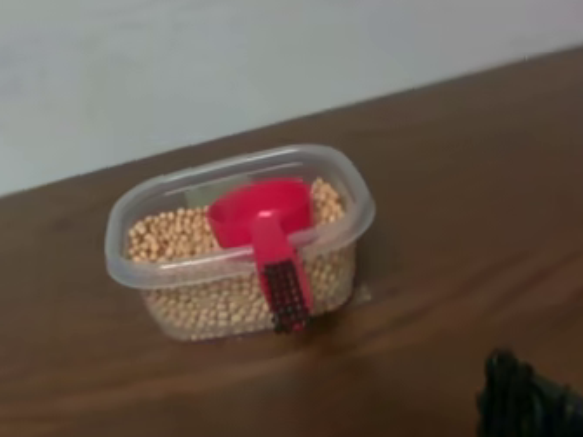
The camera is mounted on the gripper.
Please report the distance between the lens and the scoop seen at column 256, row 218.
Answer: Roughly 13.0 in.
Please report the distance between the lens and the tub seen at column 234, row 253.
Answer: Roughly 11.8 in.
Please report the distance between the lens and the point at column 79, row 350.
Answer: Roughly 14.1 in.
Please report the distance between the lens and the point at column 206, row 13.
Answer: Roughly 21.4 in.
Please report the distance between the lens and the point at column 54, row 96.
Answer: Roughly 21.4 in.
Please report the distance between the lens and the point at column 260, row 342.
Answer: Roughly 13.6 in.
